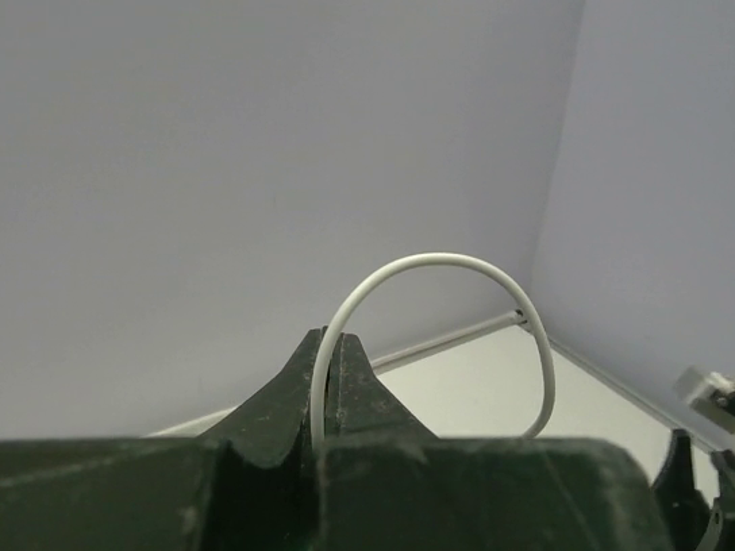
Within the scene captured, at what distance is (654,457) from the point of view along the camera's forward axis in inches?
29.46

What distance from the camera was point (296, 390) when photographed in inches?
3.82

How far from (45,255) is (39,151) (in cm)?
11.7

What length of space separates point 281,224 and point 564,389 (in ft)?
1.74

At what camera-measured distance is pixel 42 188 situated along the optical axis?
541 mm

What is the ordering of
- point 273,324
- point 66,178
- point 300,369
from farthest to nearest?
point 273,324
point 66,178
point 300,369

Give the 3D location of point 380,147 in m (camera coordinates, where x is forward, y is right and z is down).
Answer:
(0.741, 0.018, -0.178)

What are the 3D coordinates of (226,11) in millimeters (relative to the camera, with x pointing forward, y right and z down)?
(561, -151, -282)

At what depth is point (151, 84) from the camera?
21.75 inches

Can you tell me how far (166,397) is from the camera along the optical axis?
2.442 ft

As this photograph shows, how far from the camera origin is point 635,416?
81.9 cm

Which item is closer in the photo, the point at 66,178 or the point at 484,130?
the point at 66,178

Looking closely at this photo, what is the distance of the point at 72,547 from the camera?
1.14 inches

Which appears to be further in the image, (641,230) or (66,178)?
(641,230)

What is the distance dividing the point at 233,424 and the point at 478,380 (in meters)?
0.84

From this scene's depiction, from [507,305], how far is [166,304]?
668 millimetres

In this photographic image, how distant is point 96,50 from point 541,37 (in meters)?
0.62

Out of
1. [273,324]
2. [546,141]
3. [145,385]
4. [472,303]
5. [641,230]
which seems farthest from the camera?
[472,303]

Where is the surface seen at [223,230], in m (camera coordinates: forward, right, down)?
(0.674, -0.184, -0.058)

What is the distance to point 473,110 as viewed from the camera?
0.80 meters

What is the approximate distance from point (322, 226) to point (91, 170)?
30.4cm

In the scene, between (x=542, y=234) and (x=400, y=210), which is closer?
(x=400, y=210)

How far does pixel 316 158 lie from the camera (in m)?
0.70
